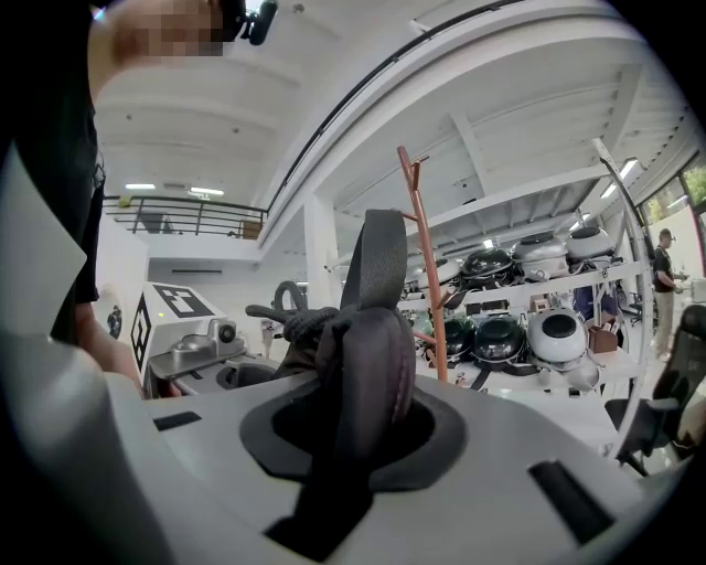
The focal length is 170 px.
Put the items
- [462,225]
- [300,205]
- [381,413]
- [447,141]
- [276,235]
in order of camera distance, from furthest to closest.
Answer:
[276,235] → [300,205] → [447,141] → [462,225] → [381,413]

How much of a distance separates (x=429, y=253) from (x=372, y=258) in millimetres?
490

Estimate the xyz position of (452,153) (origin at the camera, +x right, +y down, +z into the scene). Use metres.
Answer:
(1.166, -1.566, 1.499)

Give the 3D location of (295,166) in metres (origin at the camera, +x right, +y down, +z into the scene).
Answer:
(-1.103, -2.256, 2.647)

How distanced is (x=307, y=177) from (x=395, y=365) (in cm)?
233.3

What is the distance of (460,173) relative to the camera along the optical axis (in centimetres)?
183.4

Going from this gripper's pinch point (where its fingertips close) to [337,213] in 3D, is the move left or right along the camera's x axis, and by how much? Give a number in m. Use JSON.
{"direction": "left", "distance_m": 0.285}

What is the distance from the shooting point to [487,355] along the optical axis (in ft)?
2.34

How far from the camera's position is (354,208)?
103.49 inches

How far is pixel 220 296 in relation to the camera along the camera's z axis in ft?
12.13

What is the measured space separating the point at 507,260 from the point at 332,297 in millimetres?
1410

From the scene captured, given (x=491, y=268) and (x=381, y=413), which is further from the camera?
(x=491, y=268)

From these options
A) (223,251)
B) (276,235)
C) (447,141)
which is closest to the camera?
(447,141)

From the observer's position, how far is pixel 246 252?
3559 mm

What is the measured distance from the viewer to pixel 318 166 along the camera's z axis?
5.428 ft

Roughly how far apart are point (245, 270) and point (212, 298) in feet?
3.81

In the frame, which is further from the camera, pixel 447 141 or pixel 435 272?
pixel 447 141

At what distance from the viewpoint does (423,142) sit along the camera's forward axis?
1.38m

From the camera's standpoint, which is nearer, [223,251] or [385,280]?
[385,280]

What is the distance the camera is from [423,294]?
94.6cm

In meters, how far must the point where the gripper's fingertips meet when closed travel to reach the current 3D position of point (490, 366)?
1.00

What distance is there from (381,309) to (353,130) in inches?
71.89

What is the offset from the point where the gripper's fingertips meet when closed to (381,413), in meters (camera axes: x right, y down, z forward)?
(0.019, 0.004, -0.042)

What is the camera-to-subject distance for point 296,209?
2.07m

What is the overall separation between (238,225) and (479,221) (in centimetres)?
488.0

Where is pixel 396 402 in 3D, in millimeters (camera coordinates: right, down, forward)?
(19, 53, 67)

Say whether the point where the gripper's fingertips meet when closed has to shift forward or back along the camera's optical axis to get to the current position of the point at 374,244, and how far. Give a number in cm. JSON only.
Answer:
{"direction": "back", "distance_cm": 2.1}
